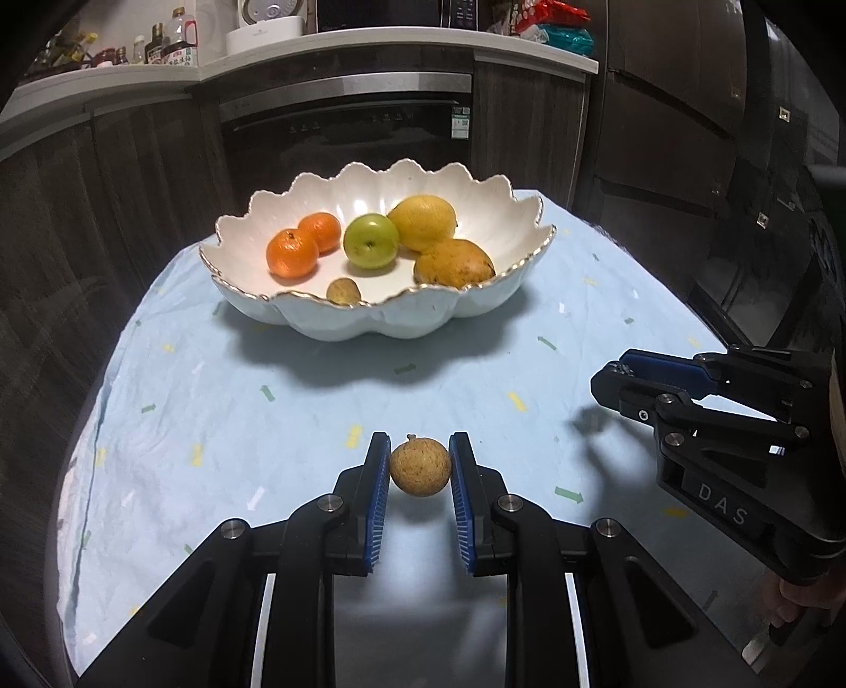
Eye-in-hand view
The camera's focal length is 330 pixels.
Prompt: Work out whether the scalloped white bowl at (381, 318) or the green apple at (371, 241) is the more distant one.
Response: the green apple

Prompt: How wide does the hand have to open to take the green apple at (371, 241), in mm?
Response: 47 mm

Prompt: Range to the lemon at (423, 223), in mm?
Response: 259 mm

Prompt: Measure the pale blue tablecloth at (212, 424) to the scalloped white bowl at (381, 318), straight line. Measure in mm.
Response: 125 mm

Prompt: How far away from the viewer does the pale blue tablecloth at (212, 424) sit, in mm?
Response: 170 mm

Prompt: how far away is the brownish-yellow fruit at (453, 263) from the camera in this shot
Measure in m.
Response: 0.212 m

